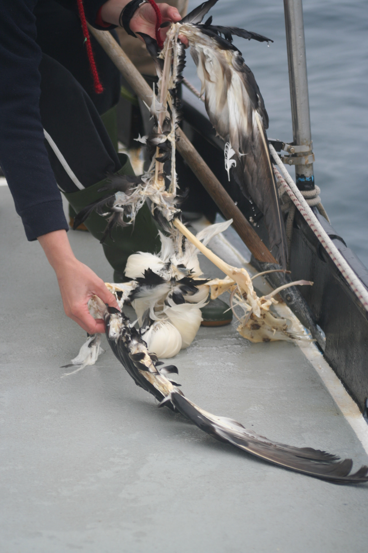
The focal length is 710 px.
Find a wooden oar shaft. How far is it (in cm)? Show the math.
Position in the image: (187, 151)
Edges: (88, 25), (268, 262)
Apparent size = sqrt((268 - 88)**2 + (262 - 25)**2) = 298 px
True size ~ 81.1 cm
Depth = focal length * true size / apparent size = 710 * 81.1 / 298 = 193.2 cm
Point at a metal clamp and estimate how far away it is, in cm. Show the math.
Position in the image: (298, 160)
Edges: (282, 160), (315, 160)
Apparent size = 315 - 282 = 33 px
True size ~ 8.7 cm
Depth = focal length * true size / apparent size = 710 * 8.7 / 33 = 187.2 cm
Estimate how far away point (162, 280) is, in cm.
169.9
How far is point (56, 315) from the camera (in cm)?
192.7
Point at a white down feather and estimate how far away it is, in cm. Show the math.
Position in the image: (185, 319)
Edges: (180, 303), (191, 343)
Apparent size = sqrt((191 - 180)**2 + (343 - 303)**2) = 41 px
True size ~ 10.0 cm
Depth = focal length * true size / apparent size = 710 * 10.0 / 41 = 173.2 cm
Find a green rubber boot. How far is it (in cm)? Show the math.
Position in the image: (119, 234)
Edges: (93, 185), (133, 252)
Apparent size = sqrt((133 - 93)**2 + (252 - 185)**2) = 78 px
True size ~ 21.5 cm
Depth = focal length * true size / apparent size = 710 * 21.5 / 78 = 195.7 cm
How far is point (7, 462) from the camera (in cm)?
139.5
